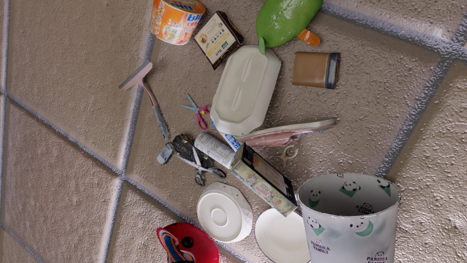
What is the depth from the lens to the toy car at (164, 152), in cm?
116.2
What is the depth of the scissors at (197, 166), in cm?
106.8
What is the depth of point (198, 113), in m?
1.062
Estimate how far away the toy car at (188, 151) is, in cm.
109.4
